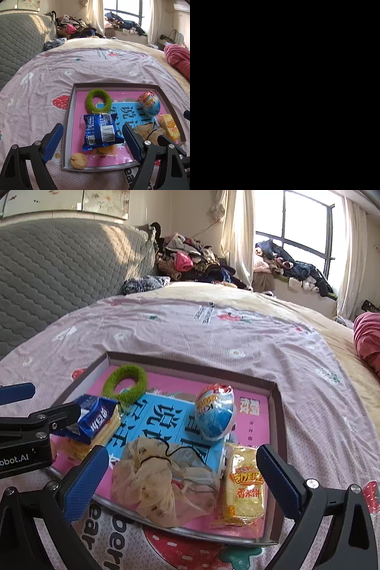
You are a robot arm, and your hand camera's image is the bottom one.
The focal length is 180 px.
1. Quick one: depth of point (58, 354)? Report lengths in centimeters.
35.0 centimeters
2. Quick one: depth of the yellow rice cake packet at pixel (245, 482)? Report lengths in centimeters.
13.9 centimeters
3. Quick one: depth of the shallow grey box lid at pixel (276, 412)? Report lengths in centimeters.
22.6 centimeters
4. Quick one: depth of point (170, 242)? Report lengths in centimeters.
141.2 centimeters
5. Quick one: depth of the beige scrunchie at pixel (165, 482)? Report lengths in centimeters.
12.2 centimeters
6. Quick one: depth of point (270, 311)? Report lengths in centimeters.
76.9 centimeters
